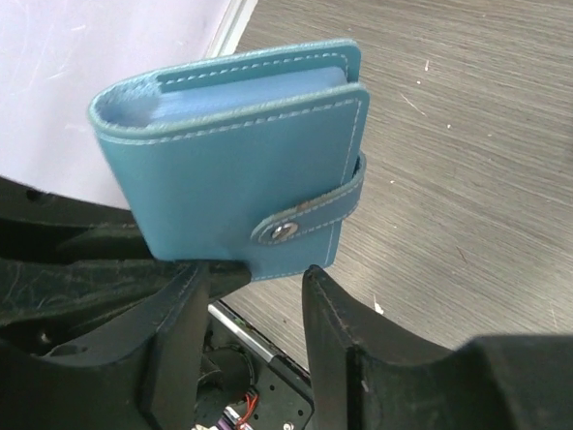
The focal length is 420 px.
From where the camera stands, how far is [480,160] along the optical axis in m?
0.39

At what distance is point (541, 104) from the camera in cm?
37.3

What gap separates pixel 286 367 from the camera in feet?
1.49

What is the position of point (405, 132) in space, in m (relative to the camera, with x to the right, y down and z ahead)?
(0.117, -0.082, 0.426)

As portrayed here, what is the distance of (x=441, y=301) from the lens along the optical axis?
39.1 centimetres

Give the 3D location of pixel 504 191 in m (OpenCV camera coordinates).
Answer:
(0.191, -0.021, 0.378)

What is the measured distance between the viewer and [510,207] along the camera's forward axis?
1.229 ft

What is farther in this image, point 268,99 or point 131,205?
point 131,205

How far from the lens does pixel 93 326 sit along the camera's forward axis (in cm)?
14.8

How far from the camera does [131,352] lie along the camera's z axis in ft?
0.23

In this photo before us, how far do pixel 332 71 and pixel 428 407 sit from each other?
0.09m

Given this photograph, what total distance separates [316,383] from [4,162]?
507mm

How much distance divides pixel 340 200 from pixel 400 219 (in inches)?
11.28

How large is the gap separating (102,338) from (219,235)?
74mm

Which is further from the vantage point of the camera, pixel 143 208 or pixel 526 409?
pixel 143 208

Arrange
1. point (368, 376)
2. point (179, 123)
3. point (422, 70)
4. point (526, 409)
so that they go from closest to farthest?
point (526, 409), point (368, 376), point (179, 123), point (422, 70)

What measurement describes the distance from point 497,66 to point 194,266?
372mm

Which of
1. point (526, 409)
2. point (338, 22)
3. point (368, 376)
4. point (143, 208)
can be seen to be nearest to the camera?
point (526, 409)

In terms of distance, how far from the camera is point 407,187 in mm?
418

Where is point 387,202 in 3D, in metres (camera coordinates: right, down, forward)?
(0.100, -0.012, 0.426)

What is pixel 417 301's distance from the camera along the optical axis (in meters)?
0.40

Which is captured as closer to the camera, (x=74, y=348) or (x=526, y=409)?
(x=526, y=409)

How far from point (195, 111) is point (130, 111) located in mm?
17
